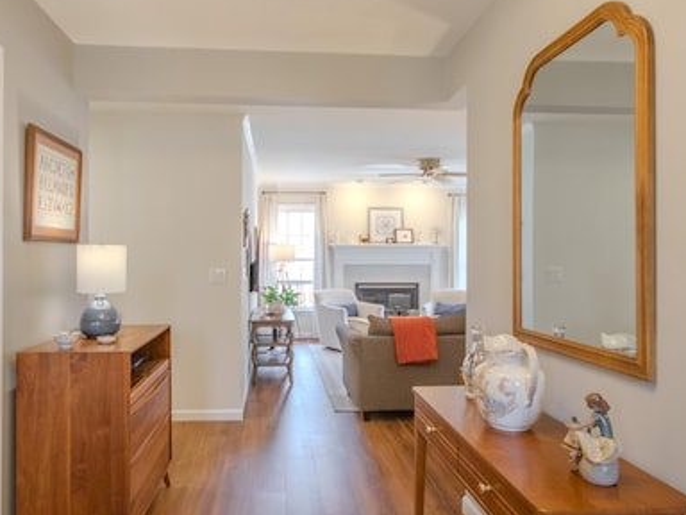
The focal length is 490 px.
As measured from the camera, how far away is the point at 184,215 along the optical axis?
4017 mm

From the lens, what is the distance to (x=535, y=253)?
1.97m

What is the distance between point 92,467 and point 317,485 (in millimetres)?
1367

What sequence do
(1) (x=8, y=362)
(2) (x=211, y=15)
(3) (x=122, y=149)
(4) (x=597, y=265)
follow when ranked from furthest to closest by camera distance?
(3) (x=122, y=149) → (2) (x=211, y=15) → (1) (x=8, y=362) → (4) (x=597, y=265)

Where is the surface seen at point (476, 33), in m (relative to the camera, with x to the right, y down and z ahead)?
(0.66, -1.13, 2.49)

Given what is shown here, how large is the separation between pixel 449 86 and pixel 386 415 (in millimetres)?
2768

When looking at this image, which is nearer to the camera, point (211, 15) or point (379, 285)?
point (211, 15)

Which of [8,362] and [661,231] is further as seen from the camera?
[8,362]

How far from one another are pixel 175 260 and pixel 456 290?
15.1 feet

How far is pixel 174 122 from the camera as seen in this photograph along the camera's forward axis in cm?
396

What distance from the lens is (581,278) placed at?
1713mm

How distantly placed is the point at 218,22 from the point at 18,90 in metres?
0.99

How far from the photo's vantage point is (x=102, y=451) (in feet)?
6.74

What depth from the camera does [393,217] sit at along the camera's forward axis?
27.3ft

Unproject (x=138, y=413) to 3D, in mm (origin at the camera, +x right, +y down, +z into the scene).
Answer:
(-951, 717, 2238)

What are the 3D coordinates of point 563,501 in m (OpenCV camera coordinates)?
(0.51, 0.57, 1.22)

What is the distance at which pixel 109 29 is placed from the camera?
8.17 feet

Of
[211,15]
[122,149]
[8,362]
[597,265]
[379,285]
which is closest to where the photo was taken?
[597,265]

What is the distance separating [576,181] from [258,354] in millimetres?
4906

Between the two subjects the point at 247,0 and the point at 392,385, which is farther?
the point at 392,385

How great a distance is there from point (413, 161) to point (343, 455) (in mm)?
4131

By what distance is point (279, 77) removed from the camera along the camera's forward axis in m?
2.78

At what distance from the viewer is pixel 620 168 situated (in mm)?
1516
